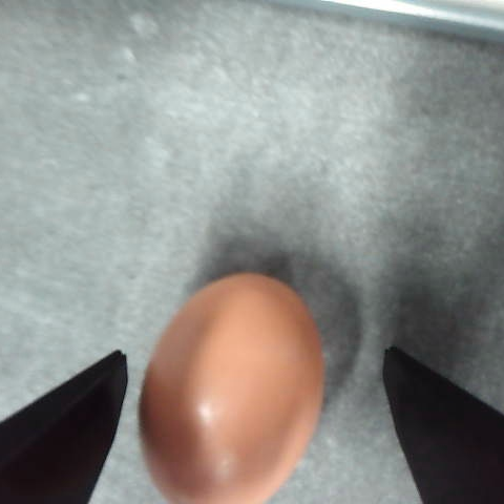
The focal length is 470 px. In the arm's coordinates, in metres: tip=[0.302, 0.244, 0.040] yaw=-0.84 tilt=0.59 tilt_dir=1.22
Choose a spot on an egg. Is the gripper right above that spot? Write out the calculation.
Egg: pixel (230, 401)
Where the gripper would land: (257, 364)
Error right in the image ≈ 0.001 m
Error up in the image ≈ -0.006 m
Image right, in the arm's axes = (cos(yaw), sin(yaw)) = (cos(-0.84), sin(-0.84)) = (0.667, -0.745)
Image up, in the arm's axes = (-sin(yaw), cos(yaw)) = (0.745, 0.667)
Move = error right × image right + error up × image up = 0.001 × (0.667, -0.745) + (-0.006) × (0.745, 0.667) = (-0.004, -0.005) m
Goal = tip + move = (0.302, 0.244) + (-0.004, -0.005) = (0.298, 0.239) m
Length of the move = √((-0.004)² + (-0.005)²) = 0.006 m
Lined up (within 0.02 m)? 0.006 < 0.02, so yes
